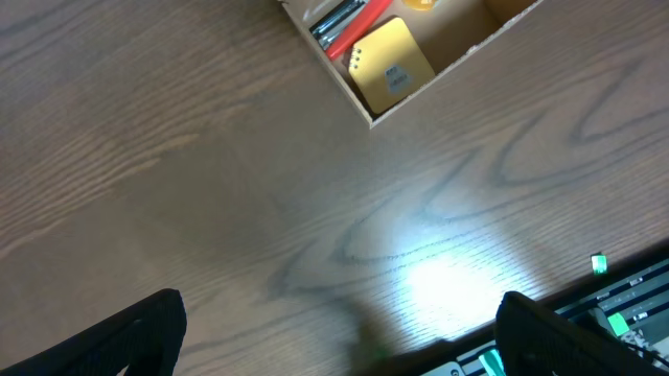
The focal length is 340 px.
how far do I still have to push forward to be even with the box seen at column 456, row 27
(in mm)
346
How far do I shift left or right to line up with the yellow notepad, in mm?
60 to the right
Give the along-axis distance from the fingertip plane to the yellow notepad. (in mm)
324
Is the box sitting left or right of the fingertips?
right
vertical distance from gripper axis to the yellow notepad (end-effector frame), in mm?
24 up
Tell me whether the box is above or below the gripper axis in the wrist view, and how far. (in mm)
68 up
